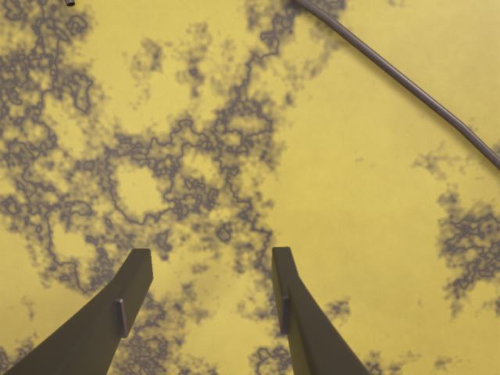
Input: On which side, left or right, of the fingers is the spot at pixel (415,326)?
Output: Confirmed: right.
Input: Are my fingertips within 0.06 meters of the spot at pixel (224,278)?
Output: Yep
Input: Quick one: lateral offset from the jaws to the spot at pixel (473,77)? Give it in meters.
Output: Best guess: 0.096 meters to the right.
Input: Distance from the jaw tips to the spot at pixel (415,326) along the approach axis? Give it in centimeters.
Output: The spot at pixel (415,326) is 1.6 centimeters ahead.
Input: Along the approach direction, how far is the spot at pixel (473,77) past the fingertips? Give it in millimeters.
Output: The spot at pixel (473,77): 26 millimeters.
